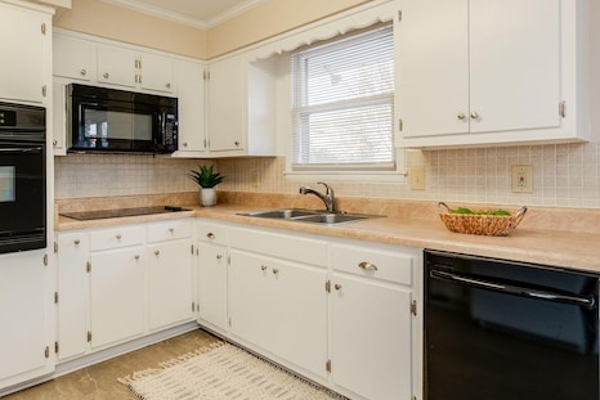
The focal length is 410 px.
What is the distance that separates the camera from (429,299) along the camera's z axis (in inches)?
66.8

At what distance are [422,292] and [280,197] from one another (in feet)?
5.53

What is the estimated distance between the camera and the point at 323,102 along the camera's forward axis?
300 centimetres

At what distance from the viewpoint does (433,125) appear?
2023mm

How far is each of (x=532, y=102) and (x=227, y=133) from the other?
2.21 metres

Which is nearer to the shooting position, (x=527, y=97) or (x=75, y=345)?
(x=527, y=97)

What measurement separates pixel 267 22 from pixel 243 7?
31 centimetres

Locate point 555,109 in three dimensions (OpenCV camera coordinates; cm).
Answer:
(103, -37, 167)

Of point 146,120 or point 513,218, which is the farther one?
point 146,120

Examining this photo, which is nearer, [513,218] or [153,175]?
[513,218]

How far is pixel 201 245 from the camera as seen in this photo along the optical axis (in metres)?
3.01

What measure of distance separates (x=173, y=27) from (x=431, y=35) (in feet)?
7.00

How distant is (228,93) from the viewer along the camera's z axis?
128 inches

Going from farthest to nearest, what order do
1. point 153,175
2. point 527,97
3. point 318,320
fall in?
point 153,175
point 318,320
point 527,97

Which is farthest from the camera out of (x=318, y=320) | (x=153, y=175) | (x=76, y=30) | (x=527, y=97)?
(x=153, y=175)

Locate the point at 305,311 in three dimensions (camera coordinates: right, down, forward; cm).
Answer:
(3, 60, 228)

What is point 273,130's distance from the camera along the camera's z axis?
10.8 ft

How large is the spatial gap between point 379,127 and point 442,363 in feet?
4.97

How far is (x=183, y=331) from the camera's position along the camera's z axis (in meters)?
3.10

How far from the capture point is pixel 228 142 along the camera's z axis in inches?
129

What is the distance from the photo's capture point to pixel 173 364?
2610 mm

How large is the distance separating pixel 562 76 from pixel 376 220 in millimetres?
1129

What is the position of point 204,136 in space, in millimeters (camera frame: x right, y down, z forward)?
(-818, -542, 3447)
